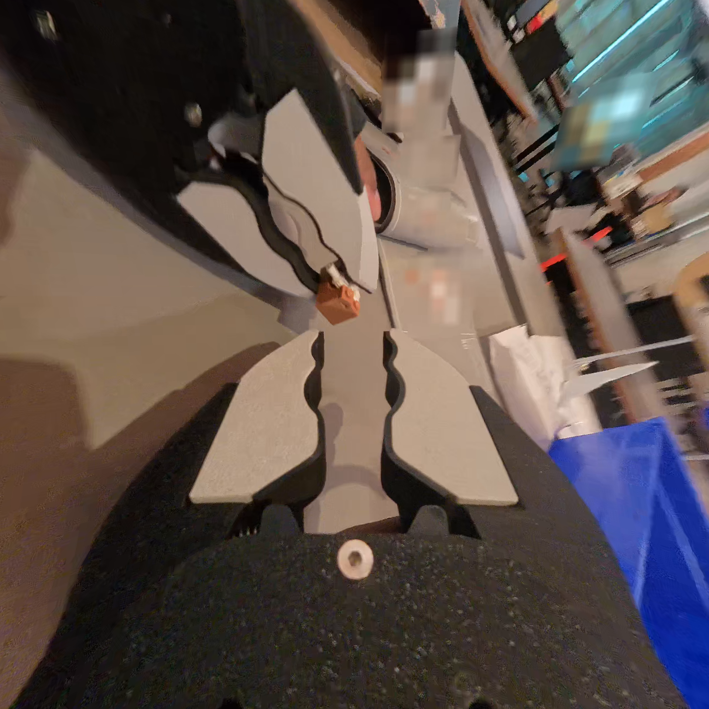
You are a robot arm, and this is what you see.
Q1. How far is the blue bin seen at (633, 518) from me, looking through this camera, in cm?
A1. 17.4 centimetres.

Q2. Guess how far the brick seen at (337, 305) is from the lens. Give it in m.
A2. 0.150 metres.

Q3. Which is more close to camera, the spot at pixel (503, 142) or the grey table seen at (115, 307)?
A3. The grey table seen at (115, 307).

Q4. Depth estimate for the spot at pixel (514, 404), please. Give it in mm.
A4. 305 millimetres.

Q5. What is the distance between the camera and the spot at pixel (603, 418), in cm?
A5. 128.4 centimetres.

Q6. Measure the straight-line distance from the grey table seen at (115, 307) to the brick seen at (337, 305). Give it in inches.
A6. 3.9 inches.

